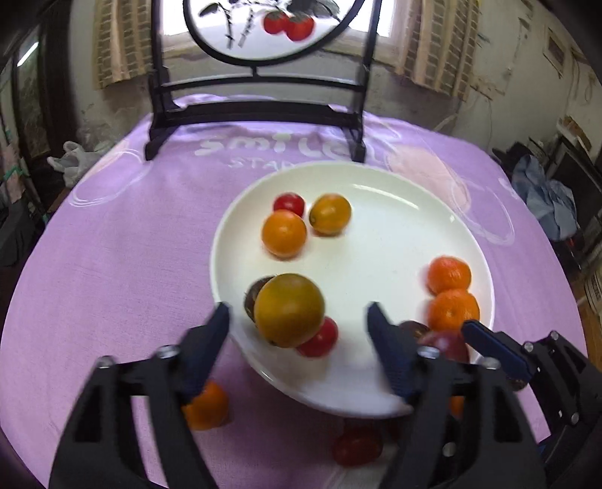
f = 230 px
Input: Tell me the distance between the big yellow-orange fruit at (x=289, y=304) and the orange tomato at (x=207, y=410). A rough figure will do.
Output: The actual distance between the big yellow-orange fruit at (x=289, y=304) and the orange tomato at (x=207, y=410) is close to 8 centimetres.
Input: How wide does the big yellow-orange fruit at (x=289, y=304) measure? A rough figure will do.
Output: The big yellow-orange fruit at (x=289, y=304) has a width of 4 centimetres.
